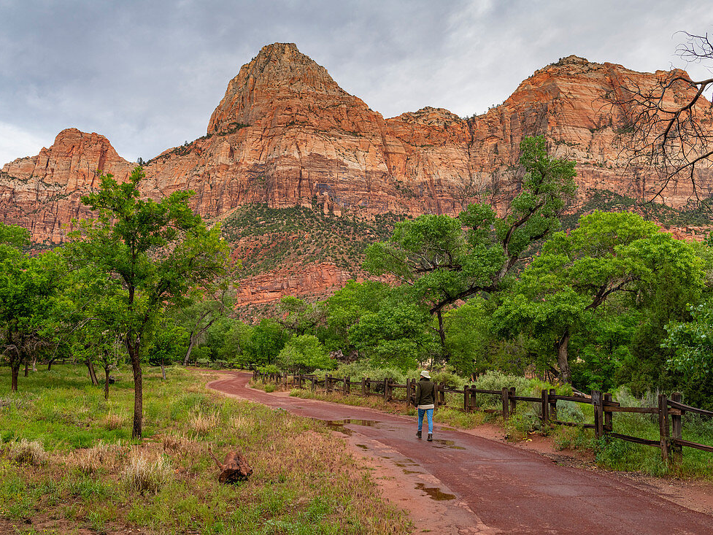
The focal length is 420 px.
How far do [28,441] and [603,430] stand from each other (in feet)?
40.0

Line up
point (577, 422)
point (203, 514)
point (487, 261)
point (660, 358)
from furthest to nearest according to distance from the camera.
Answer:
point (487, 261), point (660, 358), point (577, 422), point (203, 514)

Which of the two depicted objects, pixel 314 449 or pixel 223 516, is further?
pixel 314 449

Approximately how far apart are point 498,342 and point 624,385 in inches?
424

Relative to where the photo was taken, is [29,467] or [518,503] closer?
[518,503]

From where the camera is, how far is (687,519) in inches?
217

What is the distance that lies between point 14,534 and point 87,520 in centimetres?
77

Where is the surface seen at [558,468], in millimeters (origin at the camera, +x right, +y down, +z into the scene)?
(3957, 3948, 8286)

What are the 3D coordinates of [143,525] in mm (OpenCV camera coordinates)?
(-2676, 3245, 5241)

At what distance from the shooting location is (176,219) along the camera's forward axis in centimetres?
1106

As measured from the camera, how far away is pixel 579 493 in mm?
6561

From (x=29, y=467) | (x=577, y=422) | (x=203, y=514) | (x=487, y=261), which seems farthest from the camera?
(x=487, y=261)

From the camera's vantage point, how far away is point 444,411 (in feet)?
52.0

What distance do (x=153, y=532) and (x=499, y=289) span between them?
22478mm

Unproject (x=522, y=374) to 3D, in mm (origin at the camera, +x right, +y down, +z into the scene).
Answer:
(8973, 5757, 22807)

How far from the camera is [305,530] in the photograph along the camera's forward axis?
480 cm

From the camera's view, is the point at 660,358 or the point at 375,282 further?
the point at 375,282

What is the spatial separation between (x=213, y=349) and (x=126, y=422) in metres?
62.1

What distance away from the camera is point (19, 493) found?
6.01m

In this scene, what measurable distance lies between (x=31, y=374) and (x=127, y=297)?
1052 inches

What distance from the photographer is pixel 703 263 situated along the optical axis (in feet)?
70.2

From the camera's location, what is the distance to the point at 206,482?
6.80 meters

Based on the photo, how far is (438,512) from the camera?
18.6 ft
